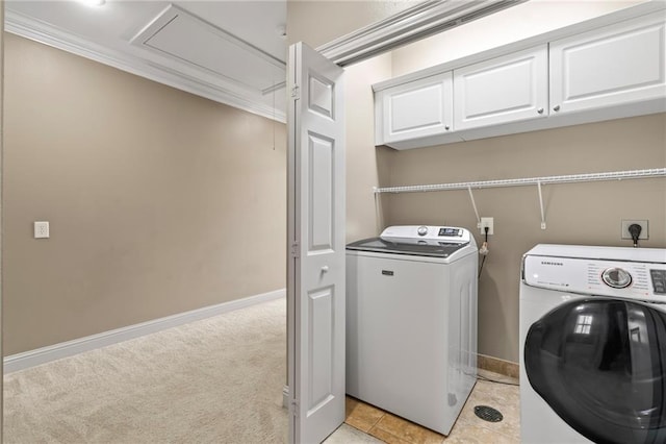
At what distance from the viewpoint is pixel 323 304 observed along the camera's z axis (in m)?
1.65

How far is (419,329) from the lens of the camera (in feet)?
5.65

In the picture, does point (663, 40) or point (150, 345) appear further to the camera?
point (150, 345)

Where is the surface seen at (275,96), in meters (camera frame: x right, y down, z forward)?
(-0.69, -1.50, 3.91)

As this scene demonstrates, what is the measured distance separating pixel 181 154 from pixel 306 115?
232 centimetres

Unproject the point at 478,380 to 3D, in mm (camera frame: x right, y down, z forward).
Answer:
(983, 1075, 2211)

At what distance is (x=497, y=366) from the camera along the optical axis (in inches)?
89.7

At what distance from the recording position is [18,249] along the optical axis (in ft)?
7.88

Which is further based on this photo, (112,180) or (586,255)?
(112,180)

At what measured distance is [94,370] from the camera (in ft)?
7.93

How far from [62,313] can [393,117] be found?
3.00m

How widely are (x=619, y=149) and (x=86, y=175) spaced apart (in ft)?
12.5

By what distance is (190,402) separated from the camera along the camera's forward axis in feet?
6.57

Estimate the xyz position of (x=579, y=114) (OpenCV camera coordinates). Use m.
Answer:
(1.36, -0.59, 1.80)

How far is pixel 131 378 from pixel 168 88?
2.61 m

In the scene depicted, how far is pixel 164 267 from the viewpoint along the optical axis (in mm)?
3242

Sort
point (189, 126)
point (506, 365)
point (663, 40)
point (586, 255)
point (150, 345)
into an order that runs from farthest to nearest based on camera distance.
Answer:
point (189, 126) → point (150, 345) → point (506, 365) → point (663, 40) → point (586, 255)

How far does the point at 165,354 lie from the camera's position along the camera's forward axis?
2678mm

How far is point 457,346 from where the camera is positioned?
1.81 metres

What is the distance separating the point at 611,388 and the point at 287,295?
4.28ft

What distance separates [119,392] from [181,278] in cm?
137

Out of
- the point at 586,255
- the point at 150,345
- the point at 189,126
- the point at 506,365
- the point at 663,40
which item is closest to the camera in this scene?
the point at 586,255
